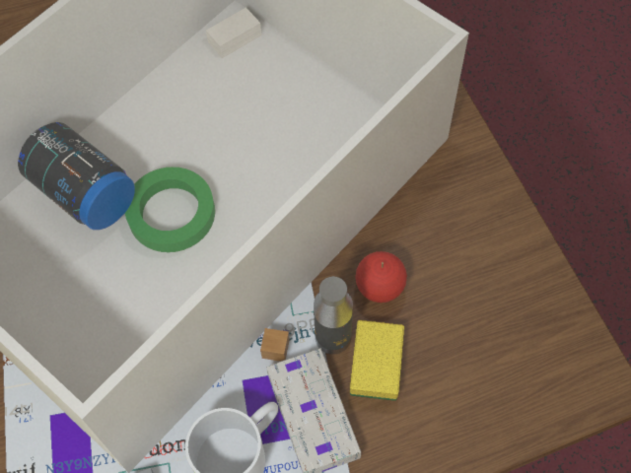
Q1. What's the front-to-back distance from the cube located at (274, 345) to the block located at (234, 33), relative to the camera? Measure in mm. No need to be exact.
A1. 217 millimeters

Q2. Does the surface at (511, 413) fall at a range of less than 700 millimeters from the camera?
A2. no

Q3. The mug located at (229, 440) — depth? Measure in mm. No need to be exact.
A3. 1060 millimeters

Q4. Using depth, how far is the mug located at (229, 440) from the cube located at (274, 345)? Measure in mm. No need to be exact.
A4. 122 millimeters

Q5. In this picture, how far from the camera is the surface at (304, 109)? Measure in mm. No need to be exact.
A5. 1274 millimeters

